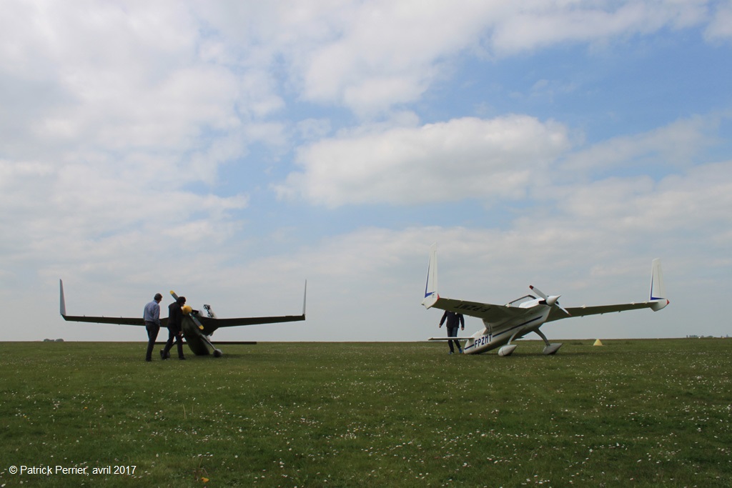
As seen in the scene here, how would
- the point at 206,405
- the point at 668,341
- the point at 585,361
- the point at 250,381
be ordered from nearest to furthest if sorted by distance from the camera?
the point at 206,405 < the point at 250,381 < the point at 585,361 < the point at 668,341

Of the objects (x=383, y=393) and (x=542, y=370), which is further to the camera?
(x=542, y=370)

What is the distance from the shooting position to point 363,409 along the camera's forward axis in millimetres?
12945

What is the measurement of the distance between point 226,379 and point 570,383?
1048 centimetres

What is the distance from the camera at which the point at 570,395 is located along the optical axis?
1380cm

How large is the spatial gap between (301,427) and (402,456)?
268 centimetres

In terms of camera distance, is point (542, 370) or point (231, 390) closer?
point (231, 390)

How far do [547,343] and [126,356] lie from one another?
20005 mm

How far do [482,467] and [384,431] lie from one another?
256 cm

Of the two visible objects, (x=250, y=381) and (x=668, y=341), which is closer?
(x=250, y=381)

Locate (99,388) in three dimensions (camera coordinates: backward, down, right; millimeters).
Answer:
(-14648, 4040, -7450)

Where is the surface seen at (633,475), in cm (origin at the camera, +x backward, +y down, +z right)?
(-896, 396, 458)

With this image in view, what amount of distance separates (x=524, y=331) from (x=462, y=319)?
14.7ft

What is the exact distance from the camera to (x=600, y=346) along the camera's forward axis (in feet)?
109

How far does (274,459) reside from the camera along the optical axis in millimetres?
9891

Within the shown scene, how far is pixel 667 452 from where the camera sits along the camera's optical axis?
32.4 ft

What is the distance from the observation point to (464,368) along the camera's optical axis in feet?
63.7

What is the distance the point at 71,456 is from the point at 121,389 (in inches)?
195

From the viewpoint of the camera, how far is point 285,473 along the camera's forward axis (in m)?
9.29

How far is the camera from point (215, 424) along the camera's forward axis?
1184 cm

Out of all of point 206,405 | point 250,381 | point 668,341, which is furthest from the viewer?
point 668,341

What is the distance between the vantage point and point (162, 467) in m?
9.38

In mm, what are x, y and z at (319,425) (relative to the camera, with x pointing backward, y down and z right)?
(-11797, 4091, -1055)
